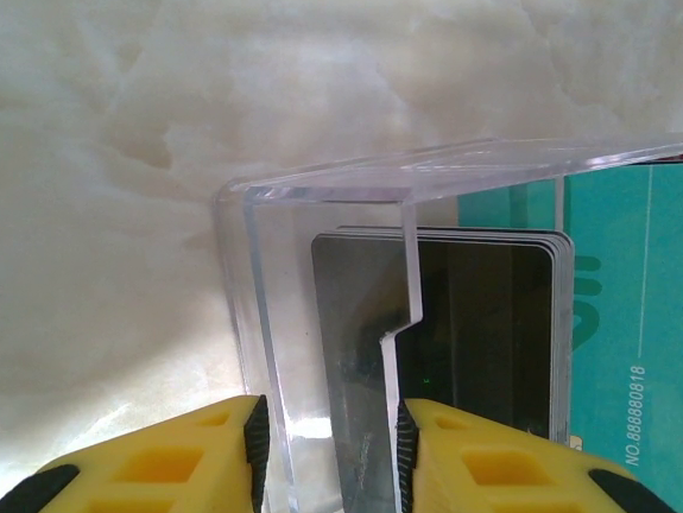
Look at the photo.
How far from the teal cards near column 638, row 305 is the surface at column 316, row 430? 3.4 in
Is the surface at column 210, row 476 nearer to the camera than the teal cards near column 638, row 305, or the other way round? the surface at column 210, row 476
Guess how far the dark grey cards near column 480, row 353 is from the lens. 3.7 in
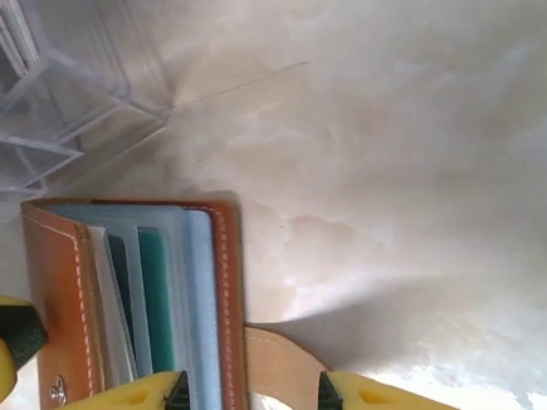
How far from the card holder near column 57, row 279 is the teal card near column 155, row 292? 1.2 in
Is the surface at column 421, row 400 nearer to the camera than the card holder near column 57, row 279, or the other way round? the surface at column 421, row 400
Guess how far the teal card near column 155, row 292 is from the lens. 6.0 in
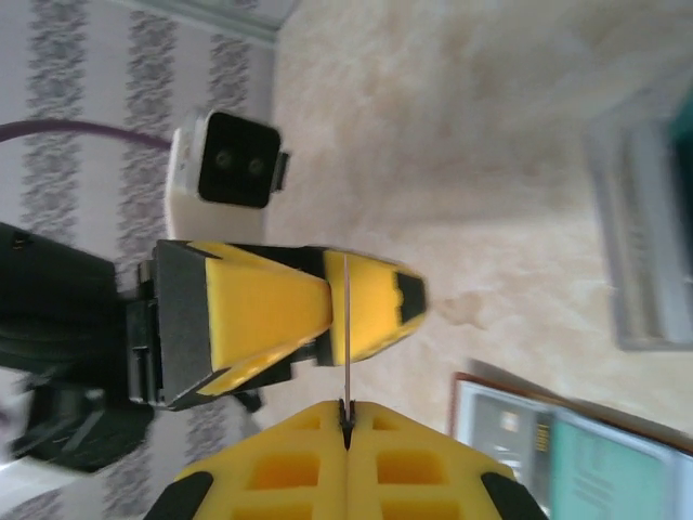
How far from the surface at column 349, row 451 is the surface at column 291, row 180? 24.5 in
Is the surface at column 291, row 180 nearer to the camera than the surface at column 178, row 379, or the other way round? the surface at column 178, row 379
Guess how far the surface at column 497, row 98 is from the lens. 11.9 in
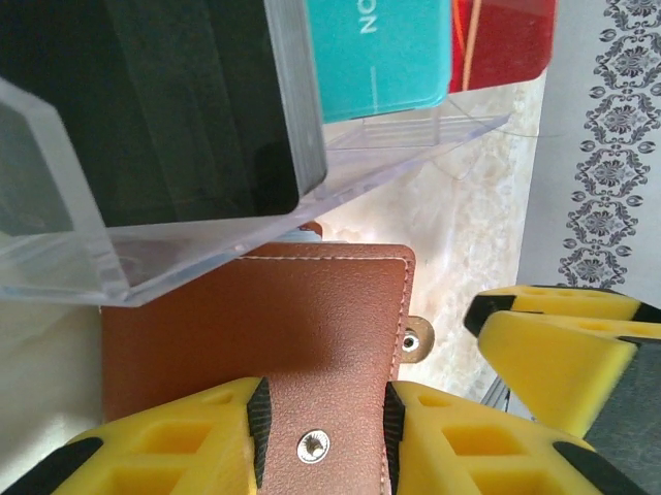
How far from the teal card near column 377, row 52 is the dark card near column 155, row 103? 1.5 in
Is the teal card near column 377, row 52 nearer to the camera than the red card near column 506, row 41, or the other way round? the teal card
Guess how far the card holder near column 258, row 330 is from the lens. 3.7 in
